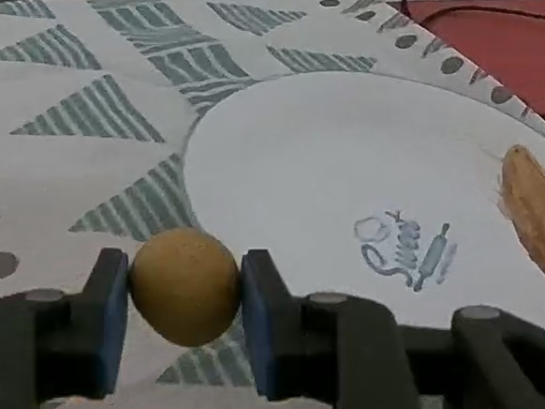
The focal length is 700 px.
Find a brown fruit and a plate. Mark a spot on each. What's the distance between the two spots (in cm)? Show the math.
Brown fruit: at (183, 277), depth ≈ 13.3 cm
Plate: at (370, 192), depth ≈ 33.3 cm
Offset across the image ≈ 9.1 cm
Depth offset = 33.3 - 13.3 = 20.0 cm
Straight-line distance = √(offset across the image² + depth offset²) = √(9.1² + 20.0²) = 22.0 cm
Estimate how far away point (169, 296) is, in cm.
13.2
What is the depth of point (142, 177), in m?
0.33
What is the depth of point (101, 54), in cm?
43.4
